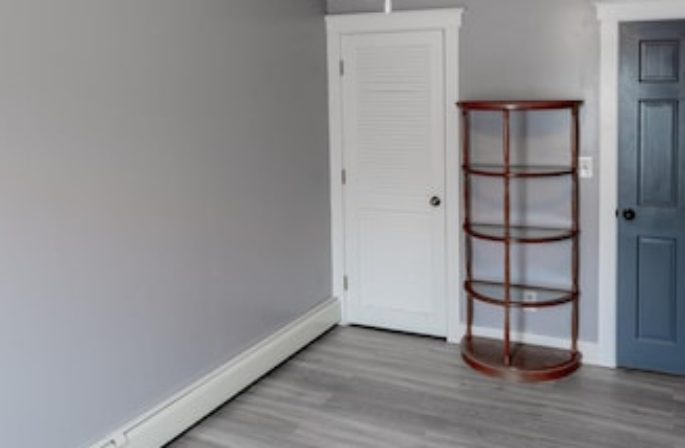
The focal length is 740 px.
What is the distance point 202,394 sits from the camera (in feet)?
12.0

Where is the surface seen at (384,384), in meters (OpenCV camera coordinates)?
(0.22, 0.87, 4.15)

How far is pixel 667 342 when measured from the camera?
4.23 metres

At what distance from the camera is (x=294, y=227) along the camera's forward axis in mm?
4516

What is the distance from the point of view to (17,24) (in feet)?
8.30

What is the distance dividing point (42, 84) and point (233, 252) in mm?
1507

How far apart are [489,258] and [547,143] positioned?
79 cm

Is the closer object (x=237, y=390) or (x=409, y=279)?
(x=237, y=390)

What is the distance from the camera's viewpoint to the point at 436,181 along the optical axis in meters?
4.67

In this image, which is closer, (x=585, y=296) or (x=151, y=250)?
(x=151, y=250)

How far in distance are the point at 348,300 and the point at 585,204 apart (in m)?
1.68

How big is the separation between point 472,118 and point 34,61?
2.67 meters

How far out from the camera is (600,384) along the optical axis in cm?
414

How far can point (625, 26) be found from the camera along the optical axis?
4009 mm

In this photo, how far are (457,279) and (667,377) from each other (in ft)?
4.17

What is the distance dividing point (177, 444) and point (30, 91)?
68.9 inches

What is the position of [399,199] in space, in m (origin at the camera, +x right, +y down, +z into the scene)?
(0.36, -0.16, 4.81)

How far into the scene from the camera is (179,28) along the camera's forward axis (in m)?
3.36

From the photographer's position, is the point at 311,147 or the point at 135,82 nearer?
the point at 135,82

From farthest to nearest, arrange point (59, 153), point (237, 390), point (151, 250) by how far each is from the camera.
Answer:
point (237, 390) > point (151, 250) > point (59, 153)

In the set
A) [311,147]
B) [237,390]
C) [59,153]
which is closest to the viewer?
[59,153]

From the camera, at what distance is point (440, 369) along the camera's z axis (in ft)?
14.3

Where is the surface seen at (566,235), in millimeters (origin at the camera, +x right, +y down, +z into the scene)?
(1243, 57, 4185)
